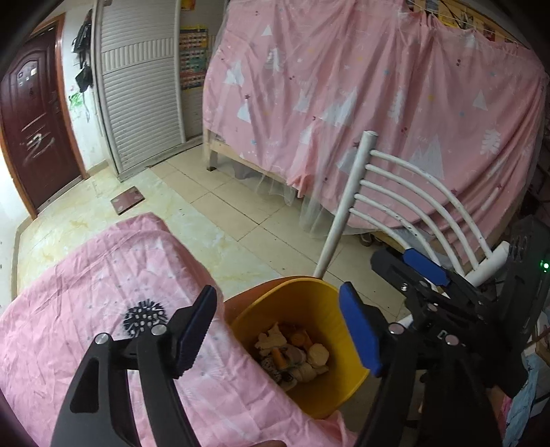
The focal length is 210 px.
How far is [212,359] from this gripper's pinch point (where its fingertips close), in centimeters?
10.3

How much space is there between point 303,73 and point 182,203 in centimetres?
117.2

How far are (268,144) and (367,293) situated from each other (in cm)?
105.6

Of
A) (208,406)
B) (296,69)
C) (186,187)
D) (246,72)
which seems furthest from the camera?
(186,187)

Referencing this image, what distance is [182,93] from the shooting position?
1564 millimetres

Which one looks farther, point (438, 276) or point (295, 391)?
point (295, 391)

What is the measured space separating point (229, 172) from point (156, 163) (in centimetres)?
81.8

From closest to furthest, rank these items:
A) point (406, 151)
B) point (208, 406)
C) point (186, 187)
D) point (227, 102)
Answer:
1. point (208, 406)
2. point (406, 151)
3. point (227, 102)
4. point (186, 187)

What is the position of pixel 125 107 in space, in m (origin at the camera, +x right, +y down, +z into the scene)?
(-1.253, -1.058, 1.183)

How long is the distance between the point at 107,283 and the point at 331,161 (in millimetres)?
1033

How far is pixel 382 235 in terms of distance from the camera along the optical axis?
1049 millimetres

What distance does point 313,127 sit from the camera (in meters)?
0.978

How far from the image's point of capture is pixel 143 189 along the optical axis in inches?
59.01

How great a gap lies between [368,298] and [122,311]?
3.760 feet

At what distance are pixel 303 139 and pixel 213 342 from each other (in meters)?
1.086

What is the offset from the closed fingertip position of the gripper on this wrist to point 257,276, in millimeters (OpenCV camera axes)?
(-97, 186, 965)

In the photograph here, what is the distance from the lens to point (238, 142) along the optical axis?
51.78 inches

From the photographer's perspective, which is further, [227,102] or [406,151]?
[227,102]

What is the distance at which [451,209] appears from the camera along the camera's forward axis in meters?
0.727

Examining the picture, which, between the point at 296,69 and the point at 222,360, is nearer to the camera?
the point at 222,360

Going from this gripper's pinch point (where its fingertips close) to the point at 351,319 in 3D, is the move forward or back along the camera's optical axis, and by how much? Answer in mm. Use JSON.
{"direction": "back", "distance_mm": 38}

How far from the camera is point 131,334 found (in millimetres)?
160

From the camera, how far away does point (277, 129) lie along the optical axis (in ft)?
3.742

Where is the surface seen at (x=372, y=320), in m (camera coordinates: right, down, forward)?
(0.041, 0.037, 0.078)

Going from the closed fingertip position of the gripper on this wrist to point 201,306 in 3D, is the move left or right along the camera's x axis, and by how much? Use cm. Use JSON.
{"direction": "left", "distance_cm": 3.9}

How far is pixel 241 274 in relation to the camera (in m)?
1.093

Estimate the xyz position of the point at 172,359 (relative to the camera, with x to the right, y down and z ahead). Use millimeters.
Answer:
(-41, 49, 65)
